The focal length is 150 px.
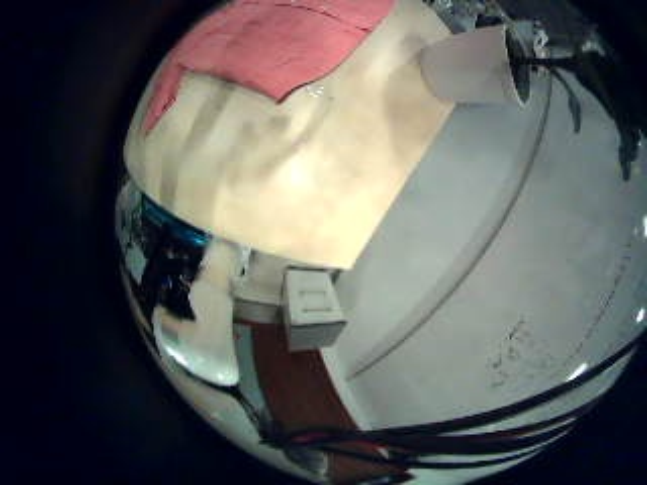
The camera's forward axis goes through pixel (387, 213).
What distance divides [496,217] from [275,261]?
60.49 inches

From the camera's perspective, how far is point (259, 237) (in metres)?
0.266

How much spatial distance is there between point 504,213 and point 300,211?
750 millimetres

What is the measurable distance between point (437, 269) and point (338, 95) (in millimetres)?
766

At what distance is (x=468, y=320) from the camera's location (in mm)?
519

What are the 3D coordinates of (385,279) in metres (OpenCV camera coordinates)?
(-0.020, 0.417, 0.905)

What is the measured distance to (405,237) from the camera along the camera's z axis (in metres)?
0.901

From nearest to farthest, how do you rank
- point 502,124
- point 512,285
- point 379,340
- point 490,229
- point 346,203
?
1. point 346,203
2. point 512,285
3. point 490,229
4. point 502,124
5. point 379,340

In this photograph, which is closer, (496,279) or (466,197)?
(496,279)

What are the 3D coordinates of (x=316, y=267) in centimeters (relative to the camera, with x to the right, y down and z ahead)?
(-65.5, 49.4, 125.6)

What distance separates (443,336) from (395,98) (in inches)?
35.45

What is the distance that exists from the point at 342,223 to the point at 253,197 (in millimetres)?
205

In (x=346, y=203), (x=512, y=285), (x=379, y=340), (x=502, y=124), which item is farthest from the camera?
(x=379, y=340)

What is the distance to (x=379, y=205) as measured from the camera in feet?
1.280

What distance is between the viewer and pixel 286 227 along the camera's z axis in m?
0.291

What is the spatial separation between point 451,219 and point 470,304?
1.342ft

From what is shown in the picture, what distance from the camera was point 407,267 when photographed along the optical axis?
32.49 inches

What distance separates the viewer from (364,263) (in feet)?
3.529

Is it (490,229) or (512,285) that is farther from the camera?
(490,229)

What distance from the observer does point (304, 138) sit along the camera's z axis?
0.238 metres

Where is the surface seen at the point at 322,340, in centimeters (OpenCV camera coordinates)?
(-50.9, 98.2, 88.9)

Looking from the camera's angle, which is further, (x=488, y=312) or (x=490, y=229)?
(x=490, y=229)

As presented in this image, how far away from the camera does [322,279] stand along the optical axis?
1.155 m
